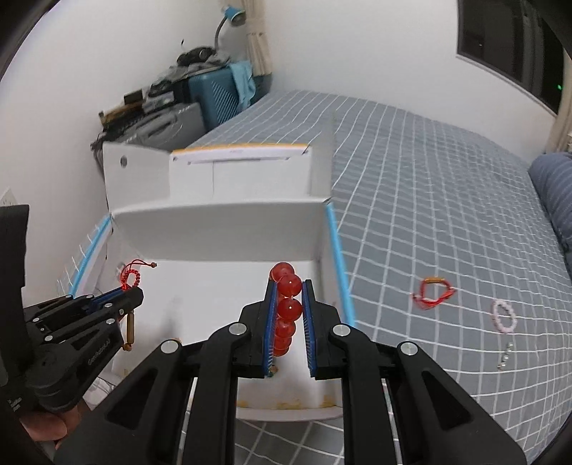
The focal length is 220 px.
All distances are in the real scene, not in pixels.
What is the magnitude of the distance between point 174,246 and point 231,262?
0.317 ft

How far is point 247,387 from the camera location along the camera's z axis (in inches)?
8.32

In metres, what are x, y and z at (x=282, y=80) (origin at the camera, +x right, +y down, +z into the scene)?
(-0.047, -0.845, 1.013)

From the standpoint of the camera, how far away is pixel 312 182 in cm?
44.9

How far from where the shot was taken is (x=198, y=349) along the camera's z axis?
0.07 metres

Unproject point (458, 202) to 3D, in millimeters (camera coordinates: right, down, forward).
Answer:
(452, -80, 464)

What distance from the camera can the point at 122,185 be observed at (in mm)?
284

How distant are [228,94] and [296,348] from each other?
998 mm

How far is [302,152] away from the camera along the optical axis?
1.515ft

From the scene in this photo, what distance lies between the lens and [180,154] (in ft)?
1.47

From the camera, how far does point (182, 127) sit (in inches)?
27.57

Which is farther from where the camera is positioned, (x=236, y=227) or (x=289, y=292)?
(x=236, y=227)

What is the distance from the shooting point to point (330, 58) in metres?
0.83

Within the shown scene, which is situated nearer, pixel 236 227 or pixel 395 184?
pixel 236 227

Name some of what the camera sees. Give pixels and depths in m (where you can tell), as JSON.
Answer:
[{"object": "box", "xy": [222, 229], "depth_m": 0.288}, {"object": "pink bead bracelet", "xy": [504, 317]}, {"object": "checked bed cover", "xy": [429, 179], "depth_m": 0.534}, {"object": "red beads", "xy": [289, 308], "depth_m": 0.113}, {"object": "red cord bracelet", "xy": [433, 292]}]

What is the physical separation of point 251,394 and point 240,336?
20.6 cm

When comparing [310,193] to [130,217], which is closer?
[130,217]

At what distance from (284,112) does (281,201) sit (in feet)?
2.53
